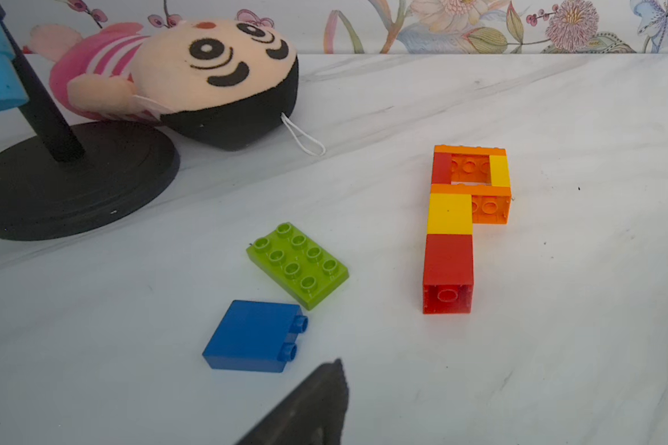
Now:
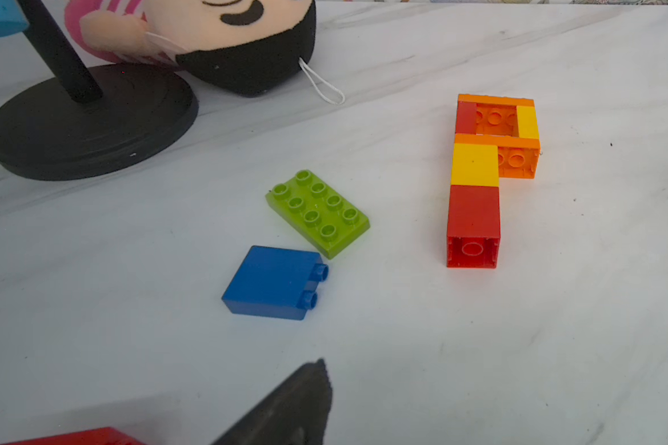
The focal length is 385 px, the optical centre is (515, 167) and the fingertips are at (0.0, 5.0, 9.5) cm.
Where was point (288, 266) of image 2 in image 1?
[269, 319]
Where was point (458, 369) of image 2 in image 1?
[434, 415]
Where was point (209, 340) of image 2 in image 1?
[187, 398]
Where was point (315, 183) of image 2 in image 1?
[295, 236]
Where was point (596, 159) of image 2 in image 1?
[565, 203]
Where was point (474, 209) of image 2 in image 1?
[449, 257]
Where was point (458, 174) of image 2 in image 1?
[433, 223]
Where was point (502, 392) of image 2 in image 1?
[475, 435]
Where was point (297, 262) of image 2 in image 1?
[277, 315]
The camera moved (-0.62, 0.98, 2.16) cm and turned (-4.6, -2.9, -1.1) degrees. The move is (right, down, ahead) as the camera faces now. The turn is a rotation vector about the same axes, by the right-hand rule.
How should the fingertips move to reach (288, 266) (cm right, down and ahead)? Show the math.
In image 1: (269, 319)
Lens distortion: small
With the camera's turn undone = (269, 319) rotated by (4.6, 2.9, 1.1) degrees = (299, 276)
Disparity in x = 299 − 288 = 11 px
Pixels from centre = 299 − 515 = -216 px
Depth = (focal length × move right − pixels from centre × move ahead) / disparity = (385 × (-0.62) − (-216) × 2.16) / 11 = (-238.7 − (-466.56)) / 11 = 227.86 / 11 = 20.7 cm
Right of the camera ≈ -12.2 cm
Down from the camera ≈ 5.0 cm
From the fingertips = (right, down, depth) − fingertips = (-12.2, 5.0, 20.7) − (0.0, 5.0, 9.5) = (-12.2, 0.0, 11.2) cm
Between the fingers? no
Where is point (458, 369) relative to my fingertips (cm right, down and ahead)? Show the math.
In image 1: (434, 415)
Lens distortion: small
With the camera's turn undone = (434, 415) rotated by (4.6, 2.9, 1.1) degrees = (453, 370)
Disparity in x = 453 − 458 = -5 px, too small to triangulate
Depth ≈ 20.3 cm
Right of the camera ≈ -3.0 cm
Down from the camera ≈ 10.0 cm
From the fingertips = (right, down, depth) − fingertips = (-3.0, 10.0, 20.3) − (0.0, 5.0, 9.5) = (-3.0, 5.0, 10.8) cm
Between the fingers? no
